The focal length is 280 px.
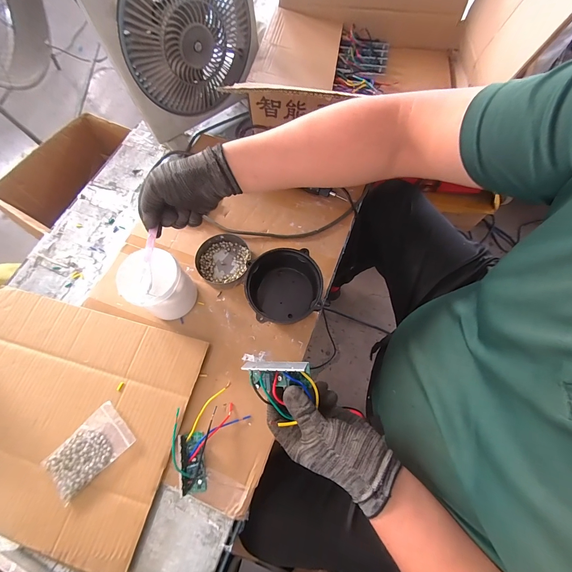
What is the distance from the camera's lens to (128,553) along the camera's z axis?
0.40 meters

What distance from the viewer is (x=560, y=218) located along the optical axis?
0.24m

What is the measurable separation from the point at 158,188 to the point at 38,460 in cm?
45.4

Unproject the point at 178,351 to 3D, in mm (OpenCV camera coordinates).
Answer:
(-184, 111, 486)

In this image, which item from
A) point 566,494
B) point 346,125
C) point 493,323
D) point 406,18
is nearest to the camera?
point 566,494

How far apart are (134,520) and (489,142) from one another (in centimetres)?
63.1

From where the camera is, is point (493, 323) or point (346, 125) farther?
point (346, 125)

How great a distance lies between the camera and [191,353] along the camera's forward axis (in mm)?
485

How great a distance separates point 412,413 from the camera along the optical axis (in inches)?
14.14

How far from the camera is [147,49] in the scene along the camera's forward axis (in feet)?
1.70

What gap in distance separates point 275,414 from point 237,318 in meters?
0.21

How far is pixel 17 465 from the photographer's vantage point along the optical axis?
0.43 m

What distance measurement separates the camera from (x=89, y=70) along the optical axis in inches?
65.21

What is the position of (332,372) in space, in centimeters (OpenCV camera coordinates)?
(16.2, 30.3, 99.3)

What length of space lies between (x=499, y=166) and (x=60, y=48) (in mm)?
2299

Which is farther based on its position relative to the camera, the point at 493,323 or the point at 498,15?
the point at 498,15

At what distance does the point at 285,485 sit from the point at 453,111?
1.992ft

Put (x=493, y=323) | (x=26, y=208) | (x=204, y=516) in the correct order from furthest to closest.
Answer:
(x=26, y=208) > (x=204, y=516) > (x=493, y=323)

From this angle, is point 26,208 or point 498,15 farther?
point 26,208

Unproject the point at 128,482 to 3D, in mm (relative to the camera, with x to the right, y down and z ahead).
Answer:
(-232, 290, 418)

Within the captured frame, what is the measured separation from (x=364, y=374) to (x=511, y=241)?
0.81 meters

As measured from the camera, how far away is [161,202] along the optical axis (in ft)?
1.24

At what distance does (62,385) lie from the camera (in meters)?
0.47
